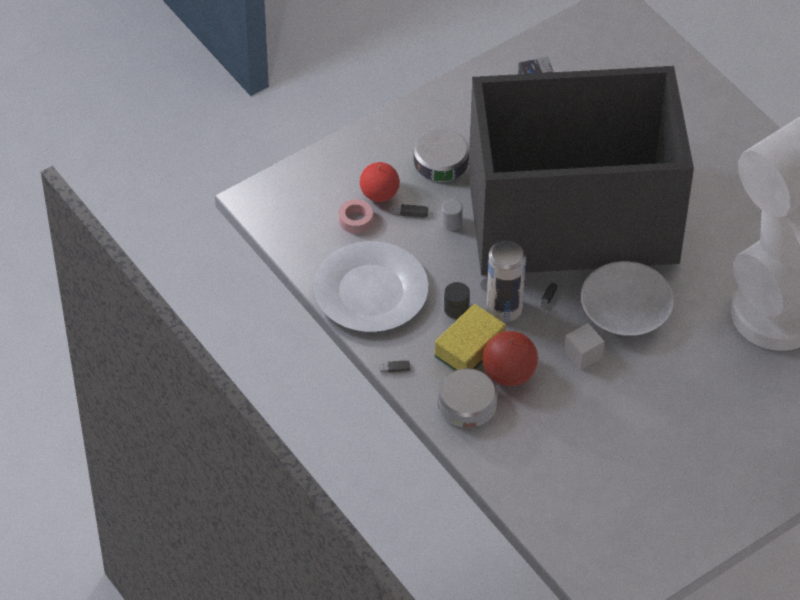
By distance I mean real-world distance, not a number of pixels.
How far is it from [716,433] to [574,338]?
0.246 metres

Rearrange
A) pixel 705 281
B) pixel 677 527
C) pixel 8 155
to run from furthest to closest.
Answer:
pixel 8 155, pixel 705 281, pixel 677 527

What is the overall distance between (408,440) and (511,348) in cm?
105.0

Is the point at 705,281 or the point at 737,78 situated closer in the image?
the point at 705,281

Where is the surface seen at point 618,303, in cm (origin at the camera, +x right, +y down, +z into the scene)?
(32.3, 0.5, 384.5)

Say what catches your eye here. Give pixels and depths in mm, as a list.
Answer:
- plug (395, 366): 3769 mm
- can (506, 280): 3744 mm

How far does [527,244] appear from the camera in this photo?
3.831m

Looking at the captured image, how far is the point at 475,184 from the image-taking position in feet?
12.739

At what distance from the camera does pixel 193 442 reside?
3.697 m

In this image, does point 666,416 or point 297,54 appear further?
point 297,54

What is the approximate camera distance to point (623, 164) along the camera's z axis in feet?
13.108

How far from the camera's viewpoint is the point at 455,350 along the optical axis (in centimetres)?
374.8

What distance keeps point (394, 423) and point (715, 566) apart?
1.269 meters

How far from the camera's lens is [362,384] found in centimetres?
480.7

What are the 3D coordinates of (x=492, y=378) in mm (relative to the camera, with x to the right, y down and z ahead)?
(133, 113, 3733)

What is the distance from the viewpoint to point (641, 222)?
12.504 ft

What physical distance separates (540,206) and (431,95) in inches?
16.34

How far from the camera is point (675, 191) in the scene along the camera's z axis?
3.761m
